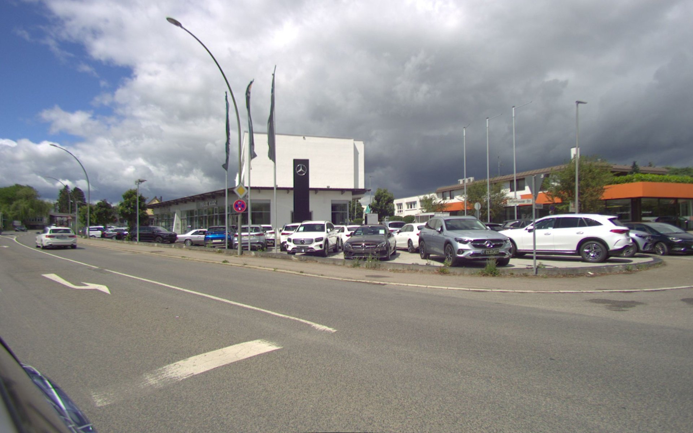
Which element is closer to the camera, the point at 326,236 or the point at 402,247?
the point at 326,236

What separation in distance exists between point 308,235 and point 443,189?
46.8 meters

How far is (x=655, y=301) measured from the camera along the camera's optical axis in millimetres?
7058

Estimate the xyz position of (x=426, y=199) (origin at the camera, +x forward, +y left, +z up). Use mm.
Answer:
(53967, -12743, 2309)

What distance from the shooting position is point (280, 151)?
38641mm

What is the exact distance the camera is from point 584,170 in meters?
31.5

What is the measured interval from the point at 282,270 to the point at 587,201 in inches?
1129

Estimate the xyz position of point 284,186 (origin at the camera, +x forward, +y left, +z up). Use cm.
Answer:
(3864, 603, 307)

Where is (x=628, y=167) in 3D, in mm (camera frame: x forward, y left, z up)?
(38629, -30857, 4951)

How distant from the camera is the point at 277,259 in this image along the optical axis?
15471 millimetres

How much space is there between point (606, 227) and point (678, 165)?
132ft

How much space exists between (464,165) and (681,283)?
20.6 metres

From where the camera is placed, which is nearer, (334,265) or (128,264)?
(334,265)

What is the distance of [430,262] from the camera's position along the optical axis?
42.5ft

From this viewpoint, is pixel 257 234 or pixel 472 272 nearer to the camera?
pixel 472 272

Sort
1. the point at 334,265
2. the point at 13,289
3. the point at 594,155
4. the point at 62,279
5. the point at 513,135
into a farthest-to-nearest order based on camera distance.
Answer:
the point at 594,155 → the point at 513,135 → the point at 334,265 → the point at 62,279 → the point at 13,289

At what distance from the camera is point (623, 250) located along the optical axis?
38.2 ft

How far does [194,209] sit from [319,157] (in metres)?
21.1

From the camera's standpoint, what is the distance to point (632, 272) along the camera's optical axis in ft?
34.7

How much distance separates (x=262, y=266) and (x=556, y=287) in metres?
9.67

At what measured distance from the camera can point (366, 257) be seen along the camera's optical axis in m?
13.5

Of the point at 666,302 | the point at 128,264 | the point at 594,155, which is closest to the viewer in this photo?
the point at 666,302

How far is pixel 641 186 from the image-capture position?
2995 cm
